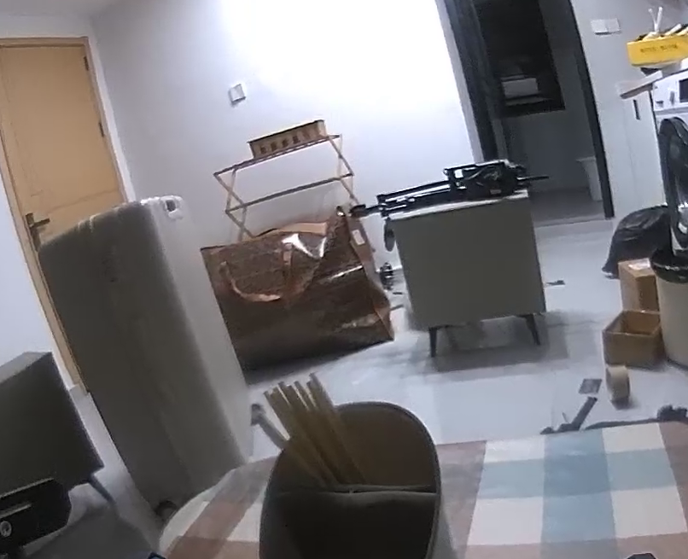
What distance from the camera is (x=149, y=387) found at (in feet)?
3.61

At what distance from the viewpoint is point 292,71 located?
2.79 m

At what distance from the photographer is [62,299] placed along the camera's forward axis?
3.478 ft

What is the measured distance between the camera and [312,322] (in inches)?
77.51

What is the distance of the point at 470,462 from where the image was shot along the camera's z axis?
20.33 inches

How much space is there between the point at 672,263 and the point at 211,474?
1.31 meters

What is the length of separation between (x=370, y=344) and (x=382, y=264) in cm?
75.5

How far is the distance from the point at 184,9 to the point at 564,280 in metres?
2.68

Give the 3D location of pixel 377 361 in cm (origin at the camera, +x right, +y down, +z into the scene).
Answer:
(12.0, 29.0, 185.0)

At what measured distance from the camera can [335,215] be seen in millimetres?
2076

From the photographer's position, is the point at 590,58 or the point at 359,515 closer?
the point at 359,515

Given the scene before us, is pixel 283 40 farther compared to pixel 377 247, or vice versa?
pixel 283 40

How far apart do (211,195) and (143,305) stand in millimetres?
1977

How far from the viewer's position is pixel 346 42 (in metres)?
2.66

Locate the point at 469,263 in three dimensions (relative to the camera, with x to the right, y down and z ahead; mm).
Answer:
(383, -57, 1602)

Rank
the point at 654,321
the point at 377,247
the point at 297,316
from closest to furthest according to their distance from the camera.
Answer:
the point at 654,321
the point at 297,316
the point at 377,247

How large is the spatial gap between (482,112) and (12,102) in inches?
104.83

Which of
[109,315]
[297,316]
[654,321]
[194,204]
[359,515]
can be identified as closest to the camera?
[359,515]

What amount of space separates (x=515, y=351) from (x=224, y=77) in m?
2.30

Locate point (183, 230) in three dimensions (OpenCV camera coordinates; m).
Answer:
(-0.423, -0.145, 1.359)

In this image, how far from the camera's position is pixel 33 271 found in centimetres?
245.5

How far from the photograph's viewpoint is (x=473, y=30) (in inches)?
122.94

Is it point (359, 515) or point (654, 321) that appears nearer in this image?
point (359, 515)
